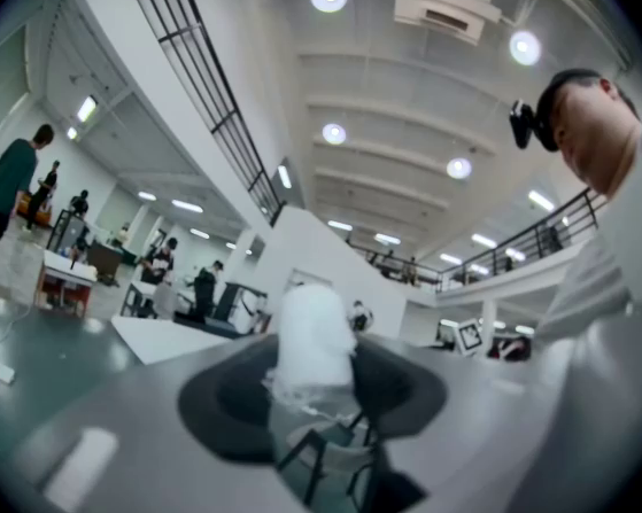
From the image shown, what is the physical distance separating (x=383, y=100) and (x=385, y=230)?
6066 millimetres

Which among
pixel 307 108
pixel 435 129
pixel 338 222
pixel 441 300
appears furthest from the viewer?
pixel 338 222

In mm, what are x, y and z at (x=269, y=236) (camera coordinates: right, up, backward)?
(-1429, 540, -4630)

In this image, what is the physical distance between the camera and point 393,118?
384.5cm

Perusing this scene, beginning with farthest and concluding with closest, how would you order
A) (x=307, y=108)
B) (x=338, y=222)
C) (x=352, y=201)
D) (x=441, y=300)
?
(x=338, y=222), (x=352, y=201), (x=441, y=300), (x=307, y=108)

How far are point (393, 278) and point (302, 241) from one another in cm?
371.5

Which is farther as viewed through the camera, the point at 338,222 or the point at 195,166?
the point at 338,222

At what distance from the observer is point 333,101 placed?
374.7 cm

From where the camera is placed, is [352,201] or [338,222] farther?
[338,222]

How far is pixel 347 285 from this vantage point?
164.53 inches

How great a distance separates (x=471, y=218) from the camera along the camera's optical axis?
456.8 cm

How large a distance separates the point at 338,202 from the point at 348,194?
0.83 meters

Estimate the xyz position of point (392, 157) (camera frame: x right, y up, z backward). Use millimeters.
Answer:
(2325, 3158, -4912)

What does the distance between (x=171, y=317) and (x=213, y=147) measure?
2322 mm

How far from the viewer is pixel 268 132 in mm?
3383

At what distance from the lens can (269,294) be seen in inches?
160.58

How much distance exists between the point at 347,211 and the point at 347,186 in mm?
1712

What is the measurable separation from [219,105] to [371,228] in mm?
8294

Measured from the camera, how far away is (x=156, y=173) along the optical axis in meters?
2.76

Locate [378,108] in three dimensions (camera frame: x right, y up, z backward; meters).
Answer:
(1.555, 3.851, -3.568)

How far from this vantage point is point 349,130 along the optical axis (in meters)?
4.65

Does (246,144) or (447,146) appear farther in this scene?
(447,146)

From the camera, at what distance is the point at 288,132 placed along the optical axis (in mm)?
3810
